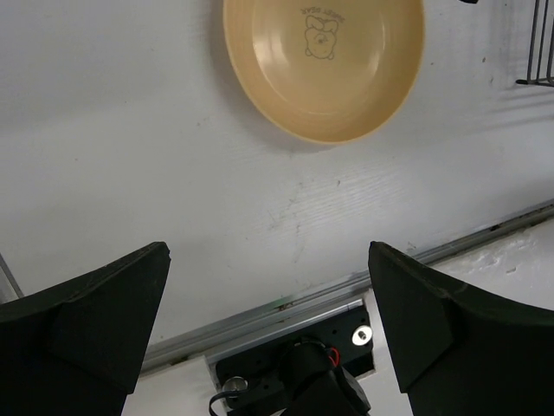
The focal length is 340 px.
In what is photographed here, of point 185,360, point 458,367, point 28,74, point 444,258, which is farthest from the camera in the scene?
point 444,258

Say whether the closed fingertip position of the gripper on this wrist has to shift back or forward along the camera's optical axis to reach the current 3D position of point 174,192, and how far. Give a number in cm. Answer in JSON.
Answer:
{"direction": "forward", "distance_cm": 17.5}

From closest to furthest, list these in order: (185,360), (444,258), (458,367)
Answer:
(458,367)
(185,360)
(444,258)

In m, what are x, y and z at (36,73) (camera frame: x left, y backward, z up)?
(0.194, -0.267, 0.111)

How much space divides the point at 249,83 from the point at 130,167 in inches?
5.21

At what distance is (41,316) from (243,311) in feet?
1.054

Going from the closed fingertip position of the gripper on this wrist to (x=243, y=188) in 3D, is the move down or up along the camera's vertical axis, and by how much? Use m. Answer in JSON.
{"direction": "up", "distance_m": 0.041}

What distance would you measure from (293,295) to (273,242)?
0.073m

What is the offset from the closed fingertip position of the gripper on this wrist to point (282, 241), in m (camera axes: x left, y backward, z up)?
(-0.009, -0.222, -0.015)

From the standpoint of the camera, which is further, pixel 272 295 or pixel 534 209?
pixel 534 209

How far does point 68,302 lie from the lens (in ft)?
0.272

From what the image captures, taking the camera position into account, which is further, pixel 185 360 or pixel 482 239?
pixel 482 239

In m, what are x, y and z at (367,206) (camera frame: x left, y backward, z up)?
(-0.101, -0.390, 0.007)

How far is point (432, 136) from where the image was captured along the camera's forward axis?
0.389m

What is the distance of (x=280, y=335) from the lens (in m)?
0.403

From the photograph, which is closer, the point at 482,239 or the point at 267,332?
the point at 267,332

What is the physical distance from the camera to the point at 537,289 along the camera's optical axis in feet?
1.698

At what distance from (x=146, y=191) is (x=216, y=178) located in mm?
66

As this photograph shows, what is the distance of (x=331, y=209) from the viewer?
1.240ft

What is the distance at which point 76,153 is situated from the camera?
29.1cm

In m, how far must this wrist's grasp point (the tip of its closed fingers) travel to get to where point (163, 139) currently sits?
0.205

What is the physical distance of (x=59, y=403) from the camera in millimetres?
80

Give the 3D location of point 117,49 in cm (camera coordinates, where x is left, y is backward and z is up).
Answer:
(13.5, -27.8, 13.5)

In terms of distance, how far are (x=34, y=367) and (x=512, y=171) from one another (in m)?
0.523

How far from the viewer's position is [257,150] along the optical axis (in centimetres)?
33.6

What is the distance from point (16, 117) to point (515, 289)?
641 millimetres

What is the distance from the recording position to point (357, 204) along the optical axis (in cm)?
38.6
